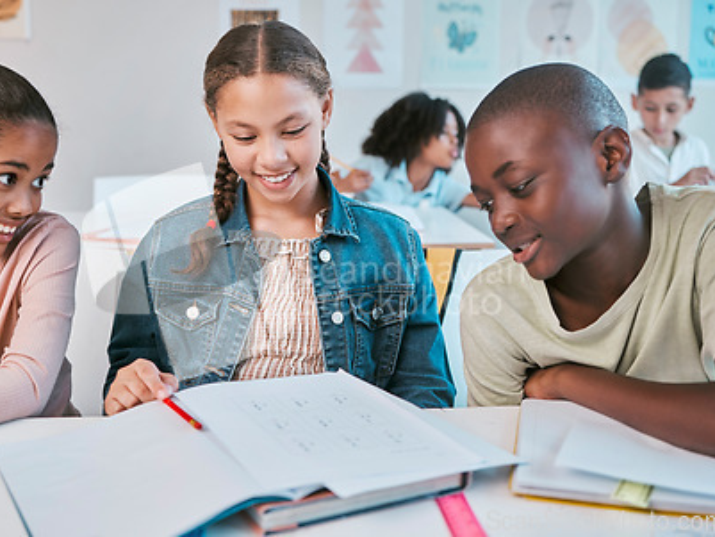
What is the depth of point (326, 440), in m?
0.625
